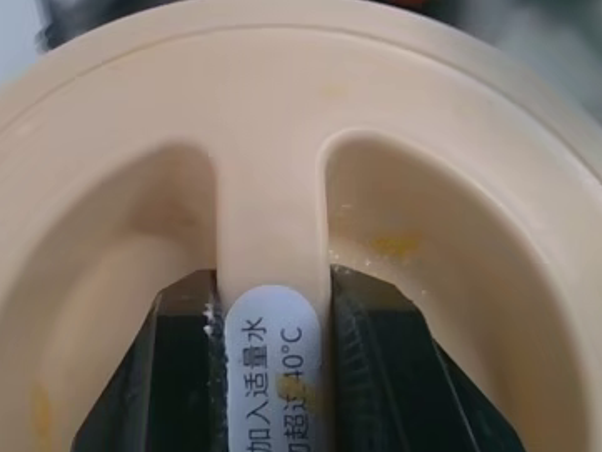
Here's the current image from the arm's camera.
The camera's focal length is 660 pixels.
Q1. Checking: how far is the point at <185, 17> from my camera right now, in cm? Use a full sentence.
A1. The distance from the camera to the point at <185, 17> is 11.3 cm.

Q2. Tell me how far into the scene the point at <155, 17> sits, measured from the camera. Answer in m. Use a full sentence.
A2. The camera sees the point at <155, 17> at a depth of 0.112 m.

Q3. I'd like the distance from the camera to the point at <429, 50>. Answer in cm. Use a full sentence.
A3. Relative to the camera, the point at <429, 50> sits at a depth of 11.5 cm.

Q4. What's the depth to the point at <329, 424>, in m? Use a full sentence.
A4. Measured from the camera, the point at <329, 424> is 0.080 m away.

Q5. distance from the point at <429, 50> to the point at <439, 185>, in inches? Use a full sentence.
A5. Measured point to point, the point at <429, 50> and the point at <439, 185> are 1.0 in apart.

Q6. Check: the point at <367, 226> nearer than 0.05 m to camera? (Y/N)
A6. N

